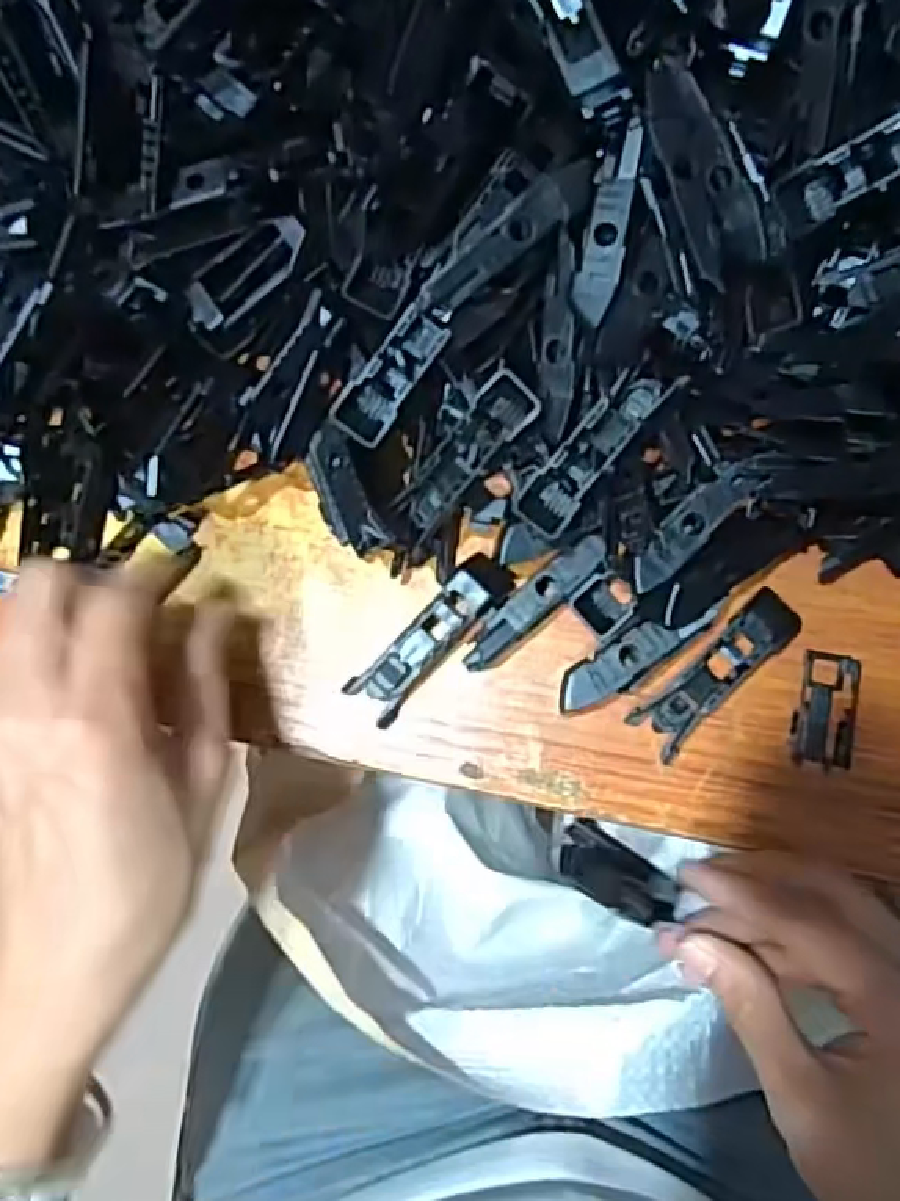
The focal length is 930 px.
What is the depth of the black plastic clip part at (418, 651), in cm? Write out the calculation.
Edge pixels: (500, 563), (372, 699)
Actual size ≈ 6.5 cm
Size in the image = sqrt((500 - 372)^2 + (699 - 563)^2) = 187 px
Distance from the camera = focal length * actual size / size in the image = 930 * 6.5 / 187 = 32.3 cm
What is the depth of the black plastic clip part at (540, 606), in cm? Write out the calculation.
Edge pixels: (464, 664), (606, 545)
Actual size ≈ 6.4 cm
Size in the image = sqrt((606 - 464)^2 + (664 - 545)^2) = 185 px
Distance from the camera = focal length * actual size / size in the image = 930 * 6.4 / 185 = 32.2 cm
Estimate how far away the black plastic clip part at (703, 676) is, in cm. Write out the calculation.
Edge pixels: (655, 732), (785, 602)
Actual size ≈ 6.5 cm
Size in the image = sqrt((785 - 655)^2 + (732 - 602)^2) = 184 px
Distance from the camera = focal length * actual size / size in the image = 930 * 6.5 / 184 = 32.9 cm
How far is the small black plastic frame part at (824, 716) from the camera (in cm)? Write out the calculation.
Edge pixels: (833, 652), (818, 765)
Actual size ≈ 4.0 cm
Size in the image = sqrt((833 - 818)^2 + (765 - 652)^2) = 114 px
Distance from the camera = focal length * actual size / size in the image = 930 * 4.0 / 114 = 32.6 cm
